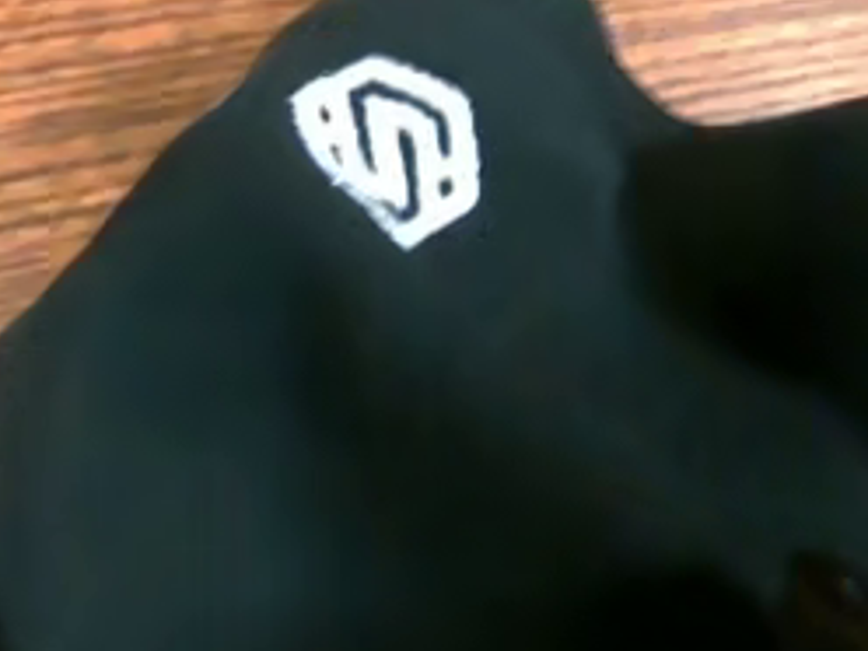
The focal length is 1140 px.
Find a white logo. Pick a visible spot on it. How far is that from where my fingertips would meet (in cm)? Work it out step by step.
Where the fingertips would meet: at (376, 604), depth ≈ 9.5 cm
White logo: at (386, 152), depth ≈ 11.8 cm
Forward = object depth − fingertip depth = 11.8 − 9.5 = 2.3 cm
Right of the fingertips ≈ 0.1 cm
Down from the fingertips ≈ -3.9 cm
Straight-line distance = √(forward² + right² + down²) = √(2.3² + 0.1² + (-3.9)²) = 4.5 cm
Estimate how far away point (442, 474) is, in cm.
11.3
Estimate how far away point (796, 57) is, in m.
0.152
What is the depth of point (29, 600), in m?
0.098
